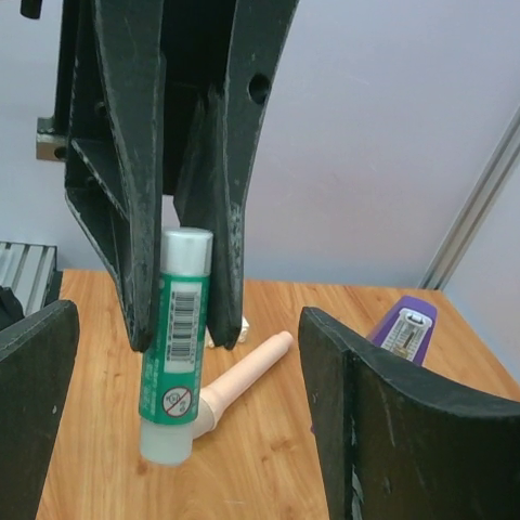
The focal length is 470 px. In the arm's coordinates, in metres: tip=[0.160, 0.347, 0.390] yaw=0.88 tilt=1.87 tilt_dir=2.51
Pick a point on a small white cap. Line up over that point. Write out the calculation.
Small white cap: at (164, 439)
Spot straight below the gripper: (186, 313)
Error right in the image ~ -0.002 m
Error up in the image ~ -0.025 m
Image right, in the arm's axes = (cos(yaw), sin(yaw)) = (cos(0.88), sin(0.88)) = (0.637, 0.771)
Image up, in the arm's axes = (-sin(yaw), cos(yaw)) = (-0.771, 0.637)
Move = error right * image right + error up * image up = -0.002 * (0.637, 0.771) + (-0.025) * (-0.771, 0.637) = (0.018, -0.017) m
Target = tip + move = (0.160, 0.347) + (0.018, -0.017) = (0.178, 0.330) m
Distance to move = sqrt(0.018**2 + (-0.017)**2) = 0.025 m
Already lined up (within 0.02 m)? 0.025 >= 0.02, so no
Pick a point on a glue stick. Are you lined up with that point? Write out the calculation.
Glue stick: at (173, 356)
Spot straight below the gripper: (186, 313)
Error right in the image ~ -0.003 m
Error up in the image ~ -0.014 m
Image right, in the arm's axes = (cos(yaw), sin(yaw)) = (cos(0.88), sin(0.88)) = (0.637, 0.771)
Image up, in the arm's axes = (-sin(yaw), cos(yaw)) = (-0.771, 0.637)
Move = error right * image right + error up * image up = -0.003 * (0.637, 0.771) + (-0.014) * (-0.771, 0.637) = (0.009, -0.011) m
Target = tip + move = (0.160, 0.347) + (0.009, -0.011) = (0.169, 0.336) m
Distance to move = sqrt(0.009**2 + (-0.011)**2) = 0.014 m
Lined up (within 0.02 m)? 0.014 < 0.02, so yes
